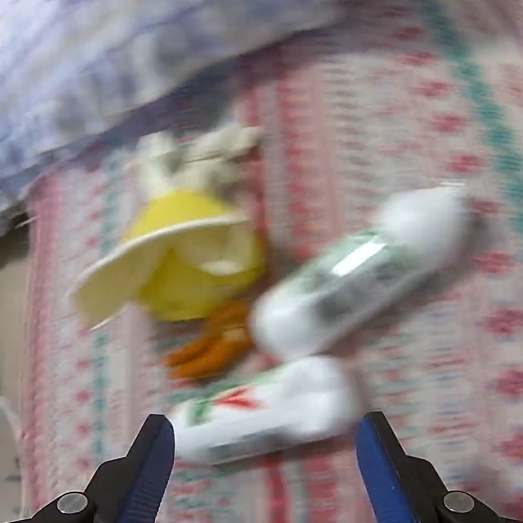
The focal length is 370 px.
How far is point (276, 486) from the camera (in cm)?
18.0
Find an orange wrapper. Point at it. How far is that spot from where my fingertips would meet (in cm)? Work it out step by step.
Where the fingertips would meet: pixel (262, 405), depth: about 12.9 cm
Orange wrapper: pixel (209, 353), depth: about 21.1 cm
Forward = object depth - fingertip depth = 21.1 - 12.9 = 8.2 cm
Right of the fingertips: about -3.0 cm
Down from the fingertips: about -0.7 cm
Total distance = sqrt(forward^2 + right^2 + down^2) = sqrt(8.2^2 + (-3.0)^2 + (-0.7)^2) = 8.8 cm
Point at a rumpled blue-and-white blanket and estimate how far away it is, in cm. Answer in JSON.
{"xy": [131, 29], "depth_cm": 19.7}
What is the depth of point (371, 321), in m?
0.171
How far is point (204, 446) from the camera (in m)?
0.185
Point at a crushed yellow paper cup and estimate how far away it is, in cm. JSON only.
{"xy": [181, 264], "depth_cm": 18.5}
